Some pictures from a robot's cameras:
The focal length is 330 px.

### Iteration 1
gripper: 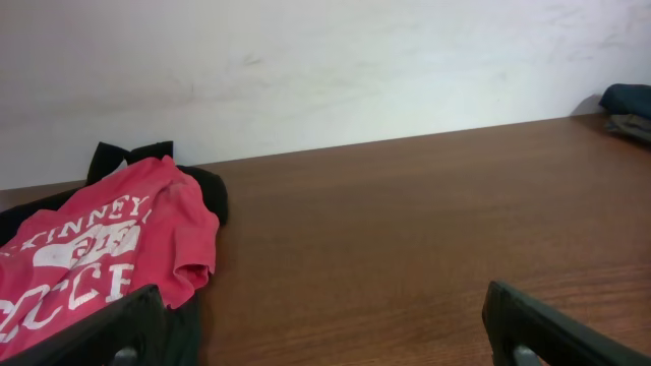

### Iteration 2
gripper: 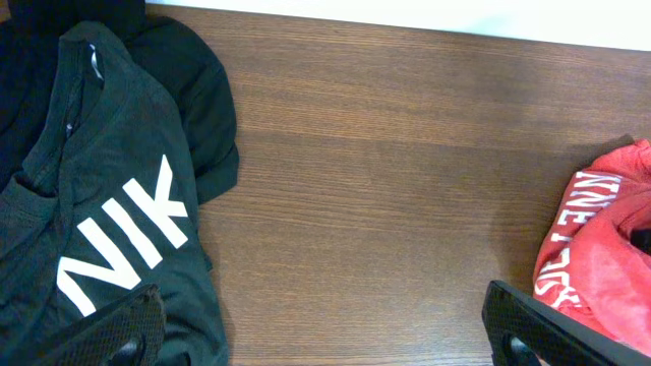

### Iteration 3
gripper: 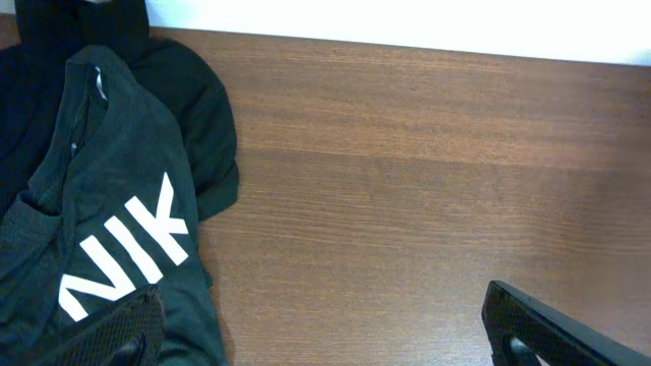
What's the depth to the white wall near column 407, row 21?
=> 38.2 cm.
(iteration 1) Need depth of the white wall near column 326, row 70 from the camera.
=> 56.9 cm.
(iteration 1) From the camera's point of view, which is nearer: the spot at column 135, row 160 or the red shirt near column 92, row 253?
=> The red shirt near column 92, row 253.
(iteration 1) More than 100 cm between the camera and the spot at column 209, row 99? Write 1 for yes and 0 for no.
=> 0
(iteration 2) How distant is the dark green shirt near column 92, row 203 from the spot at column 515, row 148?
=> 48.0 cm.
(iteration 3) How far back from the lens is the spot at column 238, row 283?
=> 36.2 cm.
